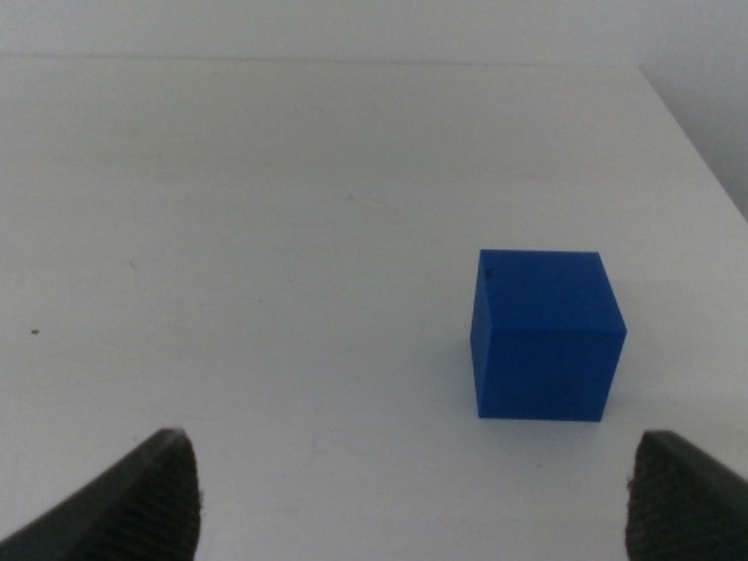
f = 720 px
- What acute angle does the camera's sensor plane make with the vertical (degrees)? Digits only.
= 39
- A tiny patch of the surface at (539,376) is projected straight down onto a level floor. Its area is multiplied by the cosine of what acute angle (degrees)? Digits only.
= 87
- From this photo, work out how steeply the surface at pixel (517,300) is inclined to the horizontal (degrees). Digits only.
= 1
